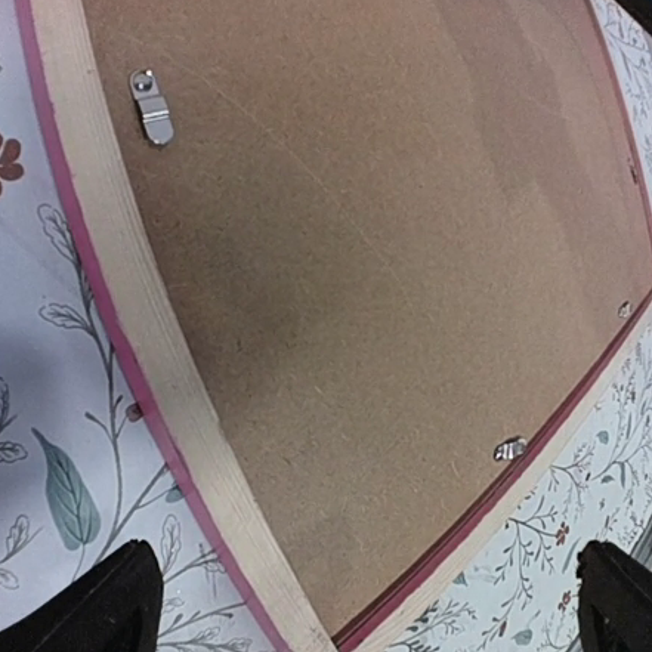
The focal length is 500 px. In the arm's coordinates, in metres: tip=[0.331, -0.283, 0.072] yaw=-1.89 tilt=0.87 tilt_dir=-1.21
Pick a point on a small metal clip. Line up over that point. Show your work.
Small metal clip: pixel (145, 92)
Going straight down, the gripper lands at: (247, 516)
Offset right in the image: about -0.032 m
Offset up in the image: about 0.117 m
Image right, in the arm's axes = (cos(yaw), sin(yaw)) = (cos(-1.89), sin(-1.89)) = (-0.314, -0.949)
Image up, in the arm's axes = (-sin(yaw), cos(yaw)) = (0.949, -0.314)
Move = offset right * image right + offset up * image up = -0.032 * (-0.314, -0.949) + 0.117 * (0.949, -0.314) = (0.121, -0.006) m
Goal = tip + move = (0.331, -0.283) + (0.121, -0.006) = (0.452, -0.289) m
Length of the move = sqrt(0.121^2 + (-0.006)^2) = 0.121 m
Already lined up (within 0.02 m)? 0.121 >= 0.02, so no
